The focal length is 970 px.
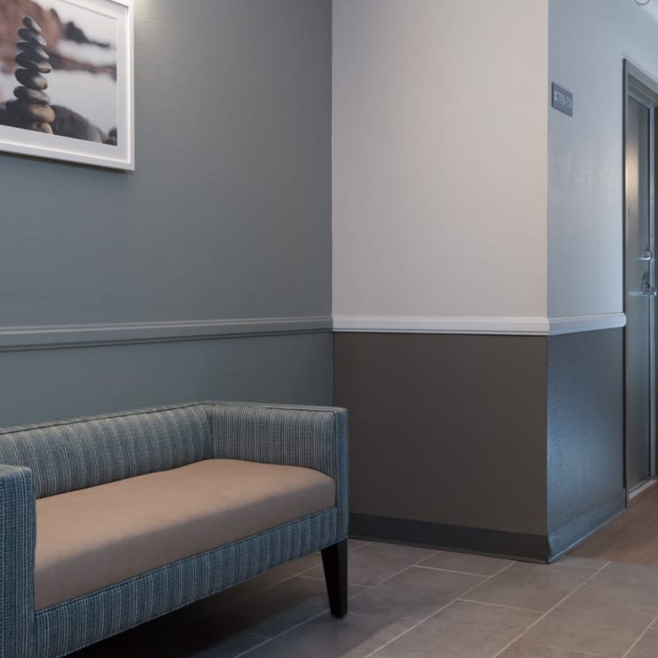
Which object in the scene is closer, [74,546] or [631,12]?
[74,546]

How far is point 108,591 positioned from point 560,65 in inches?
113

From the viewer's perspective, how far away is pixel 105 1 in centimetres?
319

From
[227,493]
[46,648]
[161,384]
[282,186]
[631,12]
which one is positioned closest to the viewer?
[46,648]

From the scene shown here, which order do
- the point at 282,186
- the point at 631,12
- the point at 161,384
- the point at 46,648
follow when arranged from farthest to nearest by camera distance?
the point at 631,12
the point at 282,186
the point at 161,384
the point at 46,648

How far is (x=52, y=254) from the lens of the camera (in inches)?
120

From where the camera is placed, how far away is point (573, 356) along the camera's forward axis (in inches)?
168

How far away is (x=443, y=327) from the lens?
4.20m

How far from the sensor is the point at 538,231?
3988 millimetres

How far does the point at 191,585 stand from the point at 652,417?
3906 mm

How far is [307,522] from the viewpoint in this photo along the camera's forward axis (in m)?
3.08

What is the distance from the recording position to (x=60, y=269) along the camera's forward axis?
3081mm

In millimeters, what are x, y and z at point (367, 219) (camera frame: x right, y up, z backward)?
(176, 501, -4415)

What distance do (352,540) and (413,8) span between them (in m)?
2.38

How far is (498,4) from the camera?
4.03 meters

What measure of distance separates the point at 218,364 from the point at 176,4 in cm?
136

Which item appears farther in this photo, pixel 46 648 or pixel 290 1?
pixel 290 1

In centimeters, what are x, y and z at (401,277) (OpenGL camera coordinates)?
(32, 23, -433)

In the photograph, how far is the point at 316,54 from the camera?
4356 mm

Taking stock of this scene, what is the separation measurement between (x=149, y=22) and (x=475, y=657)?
93.1 inches

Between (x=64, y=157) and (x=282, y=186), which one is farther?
(x=282, y=186)

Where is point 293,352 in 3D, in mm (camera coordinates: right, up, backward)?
(-153, -102, -4248)

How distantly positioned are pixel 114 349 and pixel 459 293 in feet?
5.16
